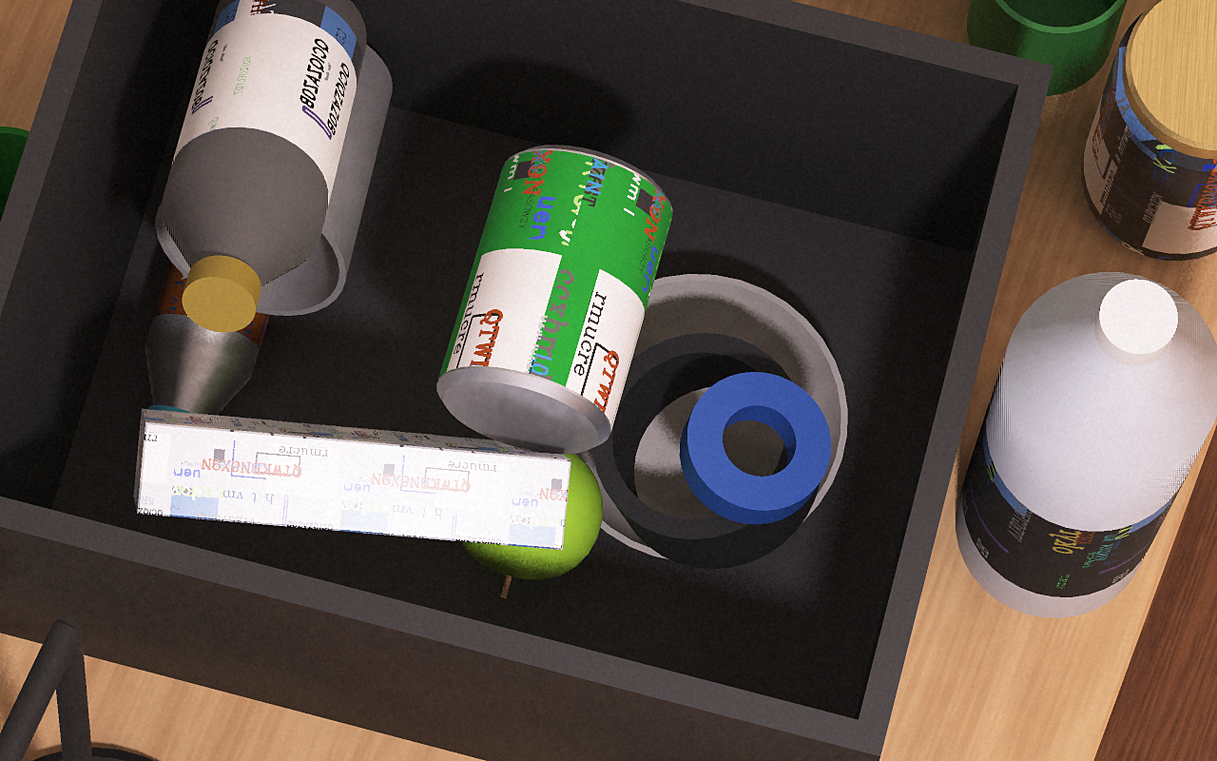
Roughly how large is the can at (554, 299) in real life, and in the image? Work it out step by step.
Actual size ≈ 12.7 cm
Opposite edges: (513, 446), (597, 151)
Size in the image = √((597 − 513)² + (446 − 151)²) = 307 px
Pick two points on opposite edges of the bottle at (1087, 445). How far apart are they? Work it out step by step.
Actual size ≈ 8.6 cm
Opposite edges: (986, 412), (1185, 478)
Size in the image = √((1185 − 986)² + (478 − 412)²) = 210 px
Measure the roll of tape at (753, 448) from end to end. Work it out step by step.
Actual size ≈ 6.6 cm
Opposite edges: (714, 511), (795, 384)
Size in the image = √((795 − 714)² + (511 − 384)²) = 151 px
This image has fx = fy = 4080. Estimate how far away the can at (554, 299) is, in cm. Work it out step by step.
Depth = focal length × actual size ÷ size in the image = 4080 × 12.7 ÷ 307 = 168.8 cm
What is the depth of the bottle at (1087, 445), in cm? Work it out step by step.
Depth = focal length × actual size ÷ size in the image = 4080 × 8.6 ÷ 210 = 167.1 cm
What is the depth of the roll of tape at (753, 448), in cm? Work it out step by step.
Depth = focal length × actual size ÷ size in the image = 4080 × 6.6 ÷ 151 = 178.3 cm
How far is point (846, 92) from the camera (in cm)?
174.4
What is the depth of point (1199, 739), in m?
2.50
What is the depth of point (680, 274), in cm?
188.9
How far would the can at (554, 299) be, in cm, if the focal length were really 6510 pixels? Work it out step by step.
Depth = focal length × actual size ÷ size in the image = 6510 × 12.7 ÷ 307 = 269.3 cm
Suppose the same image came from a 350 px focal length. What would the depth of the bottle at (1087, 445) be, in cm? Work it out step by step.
Depth = focal length × actual size ÷ size in the image = 350 × 8.6 ÷ 210 = 14.3 cm
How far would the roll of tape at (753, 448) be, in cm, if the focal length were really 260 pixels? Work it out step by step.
Depth = focal length × actual size ÷ size in the image = 260 × 6.6 ÷ 151 = 11.4 cm
